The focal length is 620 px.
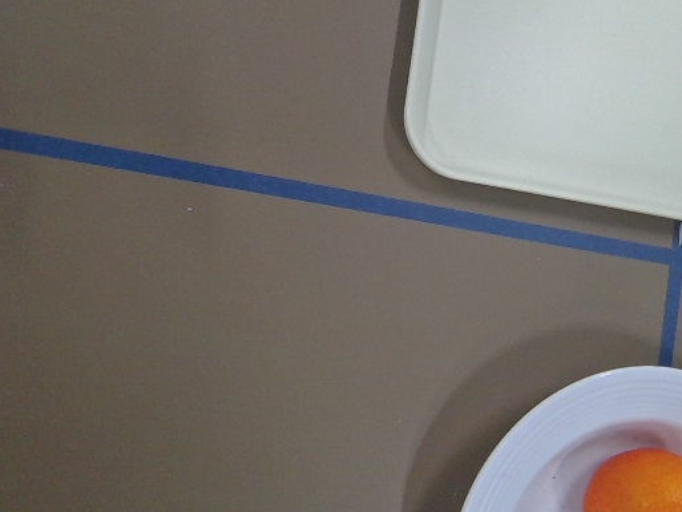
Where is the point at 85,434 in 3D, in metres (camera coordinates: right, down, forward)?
(-0.125, 0.087, 0.307)

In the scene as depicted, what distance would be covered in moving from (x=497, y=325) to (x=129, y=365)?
0.196 meters

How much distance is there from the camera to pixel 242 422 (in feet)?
1.048

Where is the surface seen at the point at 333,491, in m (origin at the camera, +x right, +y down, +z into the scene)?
(-0.004, 0.125, 0.327)

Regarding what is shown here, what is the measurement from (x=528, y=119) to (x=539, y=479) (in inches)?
7.84

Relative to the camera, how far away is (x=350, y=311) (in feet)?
1.080

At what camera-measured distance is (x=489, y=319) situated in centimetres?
34.3

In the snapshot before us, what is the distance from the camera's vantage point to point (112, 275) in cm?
31.0

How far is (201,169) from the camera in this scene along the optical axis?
1.042 ft

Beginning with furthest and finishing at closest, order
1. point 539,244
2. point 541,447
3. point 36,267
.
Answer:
point 539,244, point 541,447, point 36,267

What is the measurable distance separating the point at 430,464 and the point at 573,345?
4.24 inches

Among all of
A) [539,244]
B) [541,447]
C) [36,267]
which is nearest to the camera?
[36,267]

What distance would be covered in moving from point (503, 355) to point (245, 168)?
17.5 centimetres

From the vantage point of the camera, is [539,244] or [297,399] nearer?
[297,399]

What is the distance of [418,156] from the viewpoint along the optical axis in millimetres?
335

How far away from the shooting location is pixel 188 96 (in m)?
0.317

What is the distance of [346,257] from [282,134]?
0.072m

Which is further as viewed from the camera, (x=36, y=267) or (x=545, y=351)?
(x=545, y=351)

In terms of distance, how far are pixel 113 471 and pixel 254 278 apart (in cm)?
11.7

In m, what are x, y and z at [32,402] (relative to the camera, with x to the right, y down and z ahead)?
(-0.148, 0.070, 0.304)

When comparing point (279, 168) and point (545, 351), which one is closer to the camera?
point (279, 168)

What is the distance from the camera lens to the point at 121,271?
311 millimetres

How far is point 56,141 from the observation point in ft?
1.006
